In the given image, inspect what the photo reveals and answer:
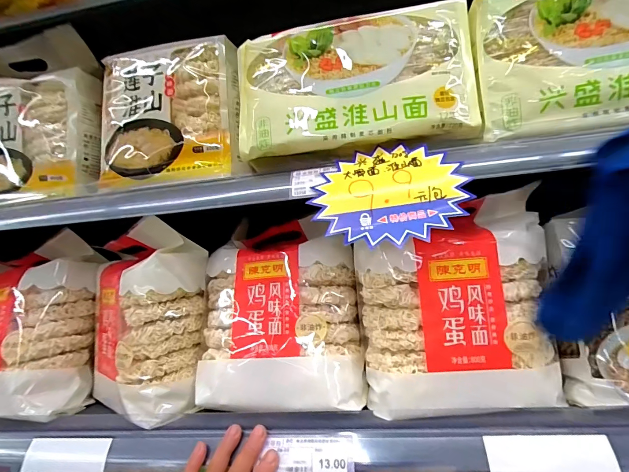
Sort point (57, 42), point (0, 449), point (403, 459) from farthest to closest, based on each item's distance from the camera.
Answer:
point (57, 42) → point (0, 449) → point (403, 459)

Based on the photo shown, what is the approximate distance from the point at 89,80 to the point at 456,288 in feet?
1.807

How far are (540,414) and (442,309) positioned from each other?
125 millimetres

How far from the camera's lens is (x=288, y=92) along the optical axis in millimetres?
359

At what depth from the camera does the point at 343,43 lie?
35.5cm

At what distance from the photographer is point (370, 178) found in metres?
0.332

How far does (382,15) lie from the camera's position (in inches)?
13.98

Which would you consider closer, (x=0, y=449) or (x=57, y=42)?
(x=0, y=449)

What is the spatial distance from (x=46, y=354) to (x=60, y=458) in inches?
5.18

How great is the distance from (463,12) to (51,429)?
64.2cm

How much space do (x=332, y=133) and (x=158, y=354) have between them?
1.028 feet

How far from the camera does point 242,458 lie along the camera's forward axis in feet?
1.077

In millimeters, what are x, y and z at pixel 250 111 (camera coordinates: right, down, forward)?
(-67, -132, 364)

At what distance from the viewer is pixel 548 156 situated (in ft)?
0.995

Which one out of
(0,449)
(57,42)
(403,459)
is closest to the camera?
(403,459)

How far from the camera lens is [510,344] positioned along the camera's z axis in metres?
0.330

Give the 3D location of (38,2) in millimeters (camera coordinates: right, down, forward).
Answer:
(-361, -305, 452)

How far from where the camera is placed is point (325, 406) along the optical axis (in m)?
0.353

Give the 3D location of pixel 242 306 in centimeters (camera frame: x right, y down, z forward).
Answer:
(-8.3, 8.1, 39.8)

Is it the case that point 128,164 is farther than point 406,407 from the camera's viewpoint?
Yes

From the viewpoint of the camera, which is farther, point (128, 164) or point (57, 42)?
point (57, 42)

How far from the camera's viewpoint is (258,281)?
401 mm

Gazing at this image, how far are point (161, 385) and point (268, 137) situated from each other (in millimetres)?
303
